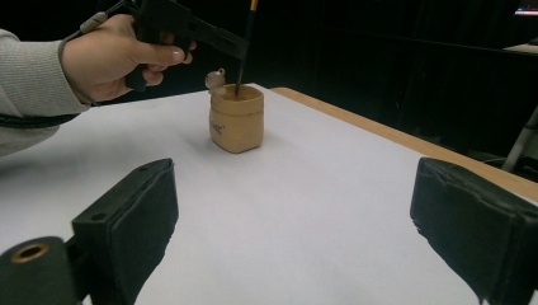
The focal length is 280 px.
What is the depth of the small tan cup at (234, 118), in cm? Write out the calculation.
Physical size ≈ 7.5 cm
Opposite edges: (209, 118), (263, 118)
Size in pixels = 263 - 209 = 54 px
Distance from the camera = focal length · physical size / size in pixels = 280 · 7.5 / 54 = 38.9 cm
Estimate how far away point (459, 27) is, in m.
1.694
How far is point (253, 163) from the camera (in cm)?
36.7
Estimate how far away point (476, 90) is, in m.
1.737
